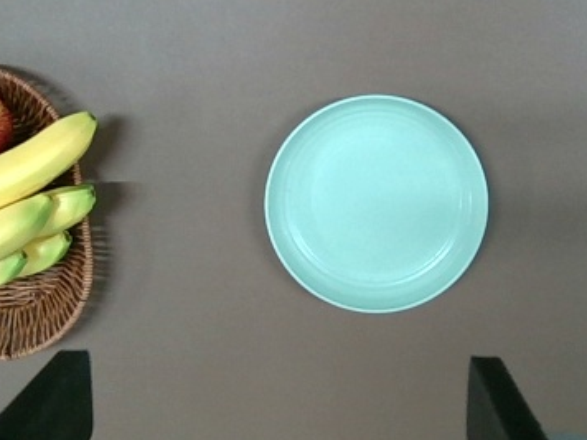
[INFO] jaw tips to the plate at (376, 191) forward along the gripper's axis (meters): 0.425
[INFO] the plate at (376, 191) left/right from fingers (meters): right 0.060
